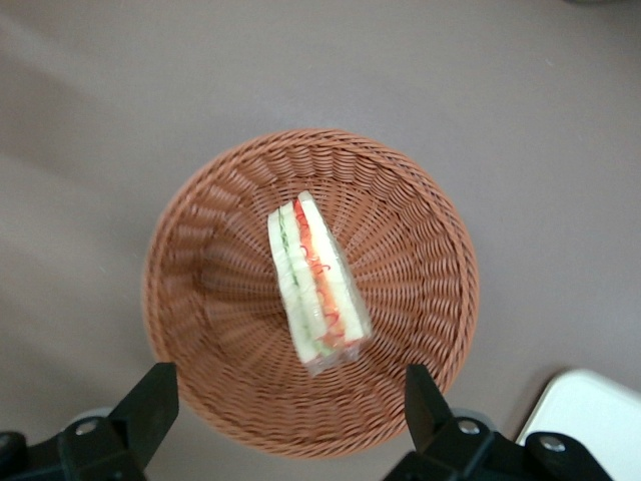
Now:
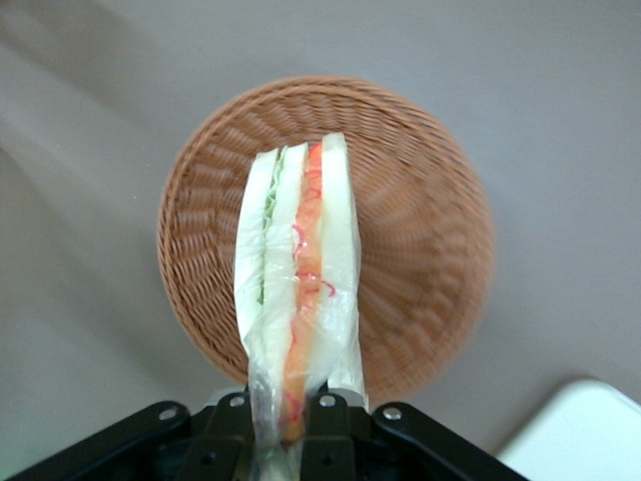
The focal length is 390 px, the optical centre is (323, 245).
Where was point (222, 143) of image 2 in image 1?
[204, 203]
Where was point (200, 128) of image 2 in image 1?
[183, 190]
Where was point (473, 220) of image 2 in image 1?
[455, 244]
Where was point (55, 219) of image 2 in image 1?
[5, 308]
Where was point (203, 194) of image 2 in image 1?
[187, 256]
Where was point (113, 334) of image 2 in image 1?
hidden
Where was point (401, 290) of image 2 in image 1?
[394, 318]
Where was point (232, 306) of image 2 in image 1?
[227, 366]
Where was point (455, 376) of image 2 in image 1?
[454, 391]
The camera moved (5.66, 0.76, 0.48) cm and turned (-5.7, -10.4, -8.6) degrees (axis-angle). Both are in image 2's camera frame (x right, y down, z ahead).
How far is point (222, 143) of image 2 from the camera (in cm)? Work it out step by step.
Same point in image 1: (204, 203)
Lens distortion: small
Without the rotation = (204, 203) rotated by (5.7, 10.4, 8.6) degrees = (287, 154)
Parallax in x = 287 - 222 = 65 px
Pixels from centre = 287 - 323 = -36 px
Depth = (focal length × move right - pixels from centre × move ahead) / parallax = (390 × 5.66 - (-36) × 0.48) / 65 = (2207.4 - (-17.28)) / 65 = 2224.68 / 65 = 34.2 cm
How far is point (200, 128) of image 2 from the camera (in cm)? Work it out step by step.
Same point in image 1: (183, 190)
Lens distortion: small
Without the rotation = (183, 190) rotated by (5.7, 10.4, 8.6) degrees = (269, 138)
Parallax in x = 269 - 200 = 69 px
Pixels from centre = 269 - 323 = -54 px
Depth = (focal length × move right - pixels from centre × move ahead) / parallax = (390 × 5.66 - (-54) × 0.48) / 69 = (2207.4 - (-25.92)) / 69 = 2233.32 / 69 = 32.4 cm
